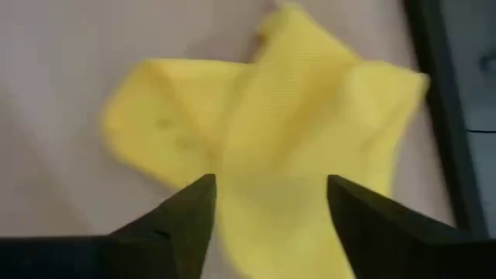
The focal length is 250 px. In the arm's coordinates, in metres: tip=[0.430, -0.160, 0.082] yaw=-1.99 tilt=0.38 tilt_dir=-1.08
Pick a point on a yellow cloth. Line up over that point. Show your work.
Yellow cloth: pixel (263, 132)
Where the gripper would land: (242, 161)
Gap right in the image ~ 0.014 m
Gap up in the image ~ 0.020 m
Image right, in the arm's axes = (cos(yaw), sin(yaw)) = (cos(-1.99), sin(-1.99)) = (-0.407, -0.913)
Image up, in the arm's axes = (-sin(yaw), cos(yaw)) = (0.913, -0.407)
Move = gap right * image right + gap up * image up = 0.014 * (-0.407, -0.913) + 0.020 * (0.913, -0.407) = (0.013, -0.021) m
Target = tip + move = (0.430, -0.160) + (0.013, -0.021) = (0.443, -0.181) m
Distance to move = sqrt(0.013**2 + (-0.021)**2) = 0.025 m
Already lined up (within 0.02 m)? 0.025 >= 0.02, so no
